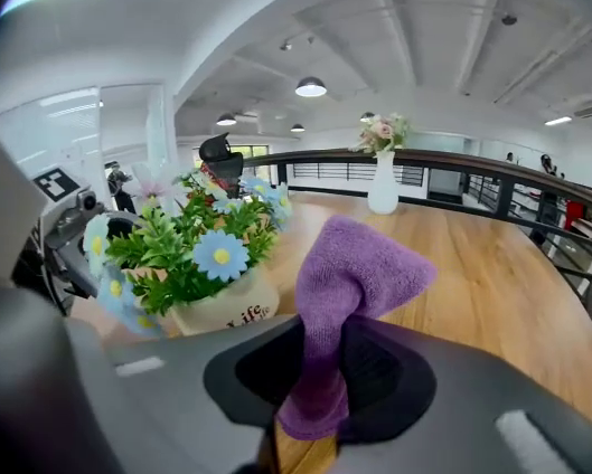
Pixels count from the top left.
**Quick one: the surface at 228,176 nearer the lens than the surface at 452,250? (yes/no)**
No.

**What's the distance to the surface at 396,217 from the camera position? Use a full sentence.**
Relative to the camera, the surface at 396,217 sits at a depth of 0.470 m.

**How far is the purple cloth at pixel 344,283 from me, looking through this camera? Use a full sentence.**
The estimated depth of the purple cloth at pixel 344,283 from the camera is 0.090 m.

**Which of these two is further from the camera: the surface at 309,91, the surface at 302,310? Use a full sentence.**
Given the surface at 309,91 and the surface at 302,310, the farther one from the lens is the surface at 309,91.

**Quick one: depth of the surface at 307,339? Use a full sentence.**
From where the picture was taken, the surface at 307,339 is about 0.091 m away.

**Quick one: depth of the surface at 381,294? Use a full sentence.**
The z-distance from the camera to the surface at 381,294 is 0.084 m.

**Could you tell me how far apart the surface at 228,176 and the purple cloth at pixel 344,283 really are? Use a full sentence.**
Between the surface at 228,176 and the purple cloth at pixel 344,283, the distance is 1.164 m.

